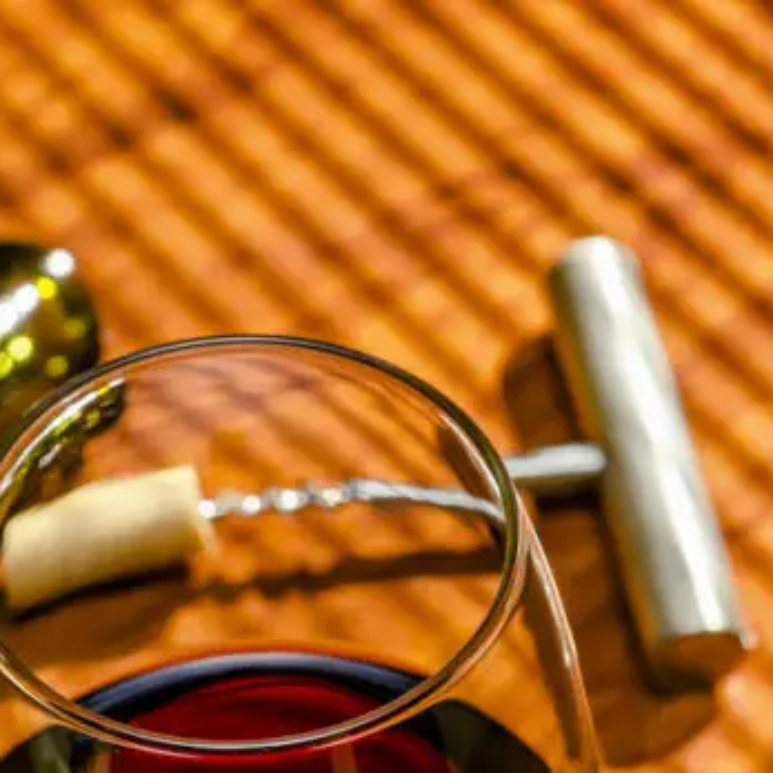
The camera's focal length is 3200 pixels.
Tell which is farther away: the glass rim at (243, 745) or the corkscrew at (609, 463).
[A] the glass rim
[B] the corkscrew
B
the depth at the spot at (716, 116)?
[A] 43.8 cm
[B] 62.3 cm
B
the depth at the spot at (478, 247)?
[A] 60.2 cm
[B] 123.9 cm
A
